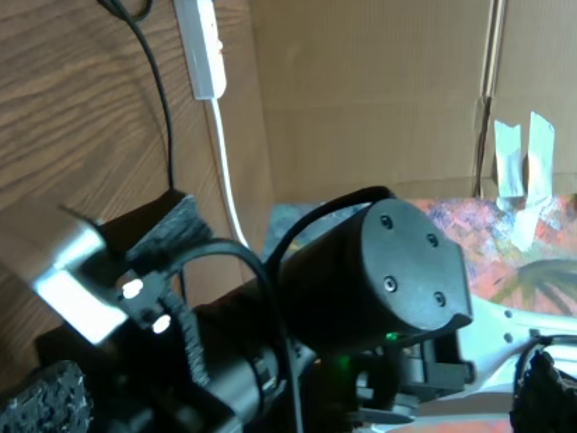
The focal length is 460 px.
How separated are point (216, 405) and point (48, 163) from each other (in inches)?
6.58

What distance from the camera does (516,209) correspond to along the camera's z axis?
0.963 m

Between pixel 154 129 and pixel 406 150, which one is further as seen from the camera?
pixel 406 150

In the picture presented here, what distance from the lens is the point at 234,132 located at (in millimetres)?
672

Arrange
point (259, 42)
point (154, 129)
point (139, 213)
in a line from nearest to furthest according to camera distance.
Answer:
1. point (139, 213)
2. point (154, 129)
3. point (259, 42)

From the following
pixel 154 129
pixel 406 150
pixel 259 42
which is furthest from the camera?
pixel 406 150

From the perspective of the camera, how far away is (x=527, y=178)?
923mm

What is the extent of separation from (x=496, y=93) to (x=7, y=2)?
821 millimetres

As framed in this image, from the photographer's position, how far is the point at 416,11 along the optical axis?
784mm

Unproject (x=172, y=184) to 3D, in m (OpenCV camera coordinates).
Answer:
(-0.104, -0.029, 0.416)

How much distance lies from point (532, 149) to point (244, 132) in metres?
0.582

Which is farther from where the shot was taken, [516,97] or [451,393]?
[516,97]

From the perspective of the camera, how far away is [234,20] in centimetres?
69.9

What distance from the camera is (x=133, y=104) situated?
1.147 ft

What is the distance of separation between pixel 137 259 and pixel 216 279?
1.338 feet

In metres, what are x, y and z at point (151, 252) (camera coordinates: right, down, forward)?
(-0.042, 0.011, 0.142)

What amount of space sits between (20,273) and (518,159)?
956 mm

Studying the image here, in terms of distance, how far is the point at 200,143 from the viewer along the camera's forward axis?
505 millimetres

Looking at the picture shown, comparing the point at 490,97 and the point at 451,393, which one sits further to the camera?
the point at 490,97

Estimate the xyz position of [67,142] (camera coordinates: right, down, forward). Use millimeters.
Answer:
(-126, -43, 267)

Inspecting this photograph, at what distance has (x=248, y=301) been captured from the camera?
217 millimetres

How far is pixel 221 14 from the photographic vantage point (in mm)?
636

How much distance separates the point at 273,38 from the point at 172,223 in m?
0.762
